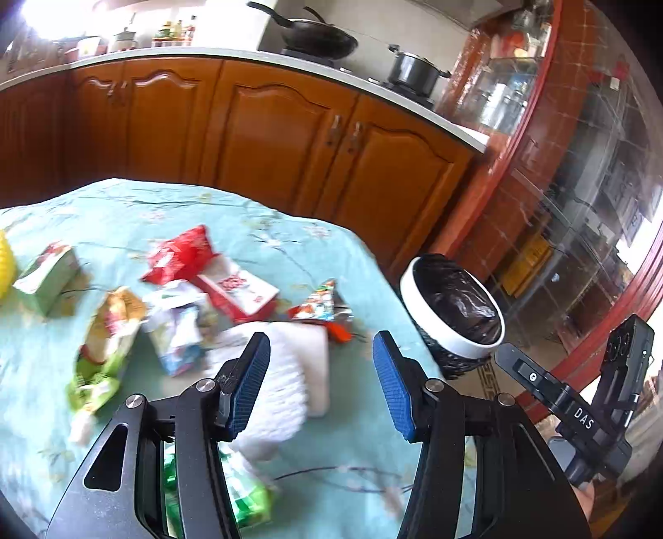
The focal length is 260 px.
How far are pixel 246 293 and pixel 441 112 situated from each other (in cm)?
138.8

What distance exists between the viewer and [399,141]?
0.742m

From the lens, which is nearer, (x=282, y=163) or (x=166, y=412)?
(x=166, y=412)

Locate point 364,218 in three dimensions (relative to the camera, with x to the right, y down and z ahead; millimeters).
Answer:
(172, -202, 938)

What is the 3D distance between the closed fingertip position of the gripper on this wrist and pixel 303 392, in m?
0.057

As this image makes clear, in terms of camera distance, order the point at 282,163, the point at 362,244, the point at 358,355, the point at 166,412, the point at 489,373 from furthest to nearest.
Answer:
1. the point at 489,373
2. the point at 282,163
3. the point at 362,244
4. the point at 358,355
5. the point at 166,412

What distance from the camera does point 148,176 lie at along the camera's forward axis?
82.5 cm

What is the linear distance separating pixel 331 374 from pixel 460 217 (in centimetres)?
86.4

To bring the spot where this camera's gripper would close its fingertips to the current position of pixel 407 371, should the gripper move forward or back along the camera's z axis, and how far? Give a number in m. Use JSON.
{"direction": "back", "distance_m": 0.045}

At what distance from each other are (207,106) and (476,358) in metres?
0.988

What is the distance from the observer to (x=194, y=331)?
15.8 centimetres

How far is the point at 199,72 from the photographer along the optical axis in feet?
1.935

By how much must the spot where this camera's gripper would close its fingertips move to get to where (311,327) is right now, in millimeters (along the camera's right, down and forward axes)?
(-6, 15, 97)

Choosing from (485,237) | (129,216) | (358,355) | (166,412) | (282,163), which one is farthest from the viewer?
(282,163)

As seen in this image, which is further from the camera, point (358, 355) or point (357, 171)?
point (357, 171)

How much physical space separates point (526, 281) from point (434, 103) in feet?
3.424

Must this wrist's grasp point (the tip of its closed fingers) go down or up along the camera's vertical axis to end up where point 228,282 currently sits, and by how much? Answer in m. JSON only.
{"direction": "up", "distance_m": 0.024}

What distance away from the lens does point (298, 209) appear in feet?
3.029

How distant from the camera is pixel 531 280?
0.933 m

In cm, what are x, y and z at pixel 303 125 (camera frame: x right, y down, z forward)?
(-4.9, -47.3, 72.7)

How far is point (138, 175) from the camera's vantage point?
0.818 m

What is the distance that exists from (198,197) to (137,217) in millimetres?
215

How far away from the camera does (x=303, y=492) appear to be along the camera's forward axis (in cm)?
13.9

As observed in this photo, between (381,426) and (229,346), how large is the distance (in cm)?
15.6

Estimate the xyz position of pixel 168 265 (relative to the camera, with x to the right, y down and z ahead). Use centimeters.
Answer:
(-14.4, -0.7, 21.5)

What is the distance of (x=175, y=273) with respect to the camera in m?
0.213
